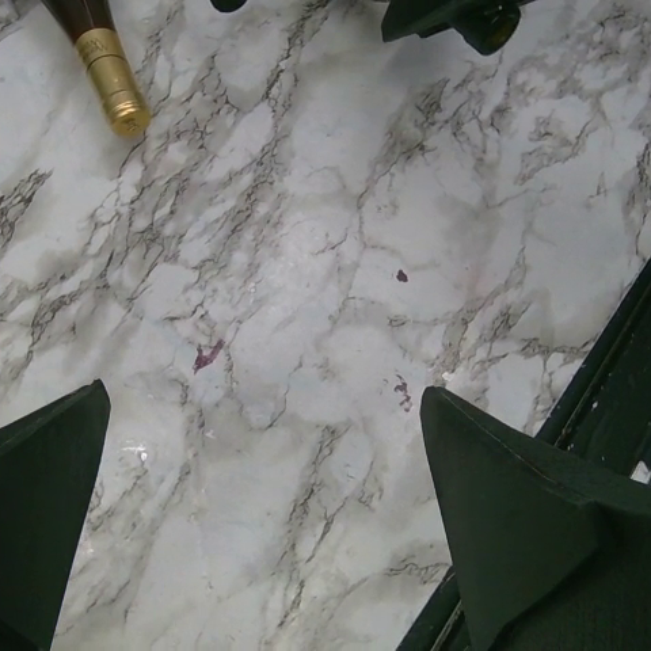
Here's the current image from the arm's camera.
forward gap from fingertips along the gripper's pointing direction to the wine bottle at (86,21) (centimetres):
29.2
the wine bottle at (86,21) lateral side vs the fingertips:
left
